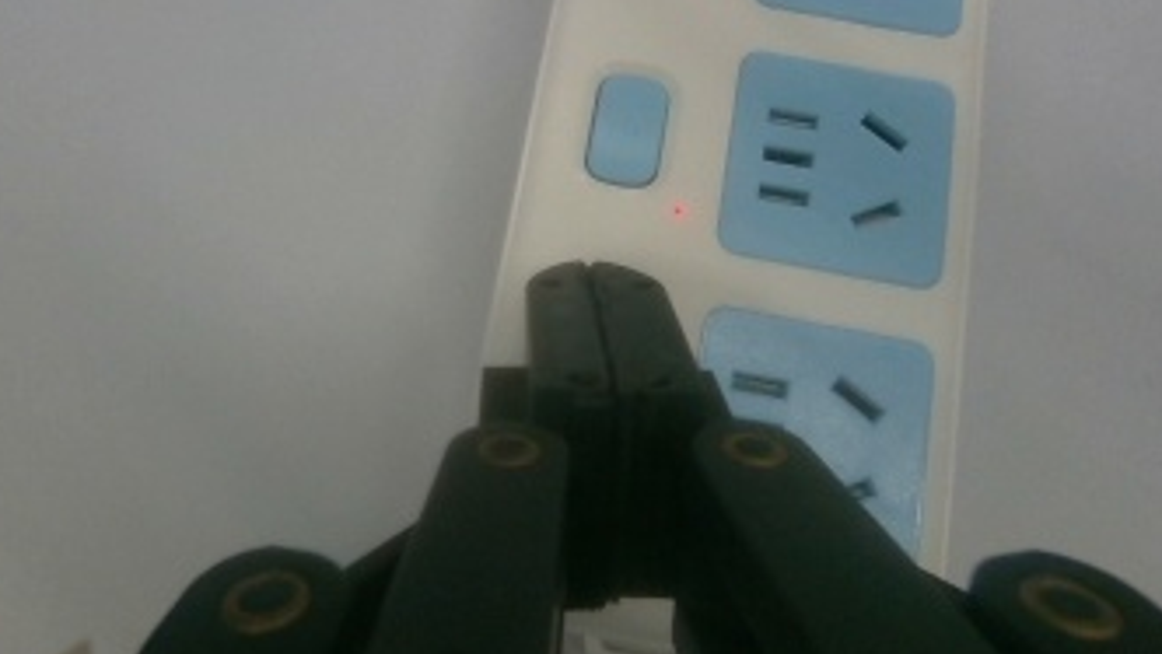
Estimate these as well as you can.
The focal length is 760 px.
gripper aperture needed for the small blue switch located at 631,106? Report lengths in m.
About 0.012 m
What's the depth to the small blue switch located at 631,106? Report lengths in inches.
About 4.8 in
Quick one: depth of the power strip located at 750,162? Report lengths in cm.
About 12.0 cm
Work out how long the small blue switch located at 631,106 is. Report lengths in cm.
About 1.8 cm
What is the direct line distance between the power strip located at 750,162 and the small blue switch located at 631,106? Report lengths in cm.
About 2.1 cm
